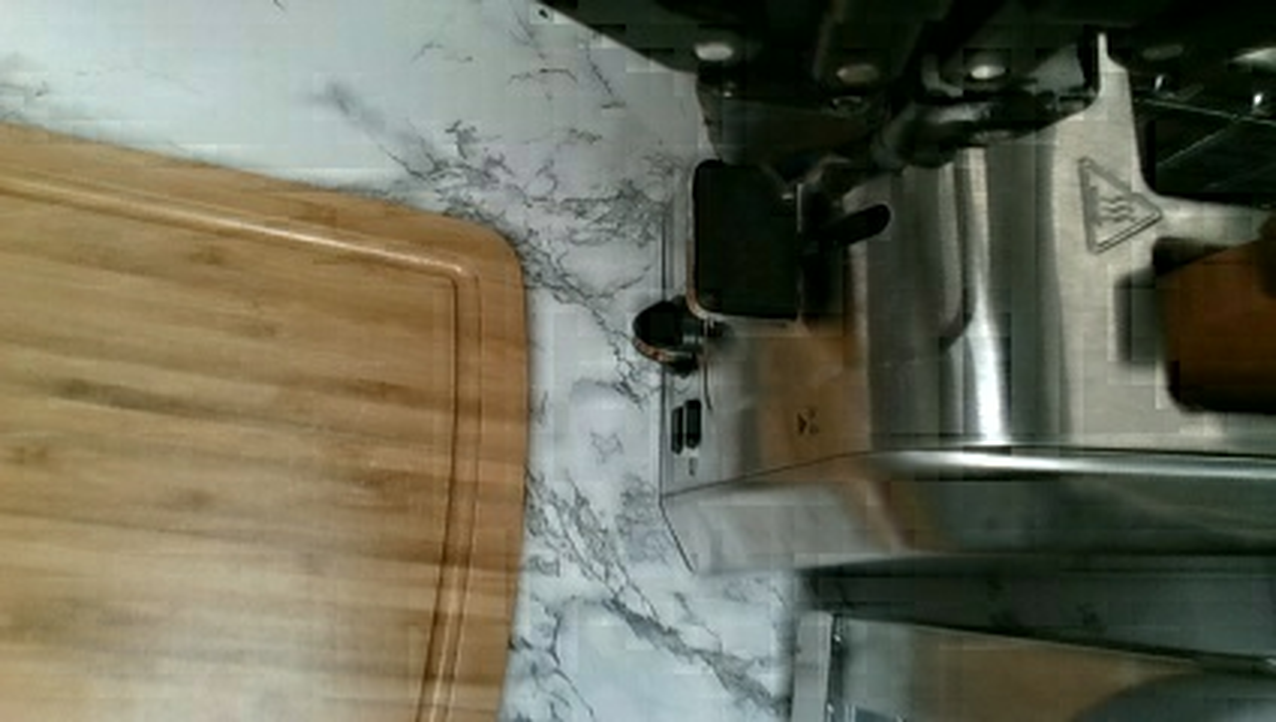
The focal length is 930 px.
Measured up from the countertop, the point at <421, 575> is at 1.9 cm.
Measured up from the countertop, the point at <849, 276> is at 16.1 cm.
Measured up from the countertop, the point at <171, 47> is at 0.0 cm.
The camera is 34.9 cm above the countertop.
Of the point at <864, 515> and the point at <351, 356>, the point at <351, 356> is lower.
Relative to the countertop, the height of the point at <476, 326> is 1.7 cm.
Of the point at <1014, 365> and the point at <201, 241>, the point at <201, 241> is lower.
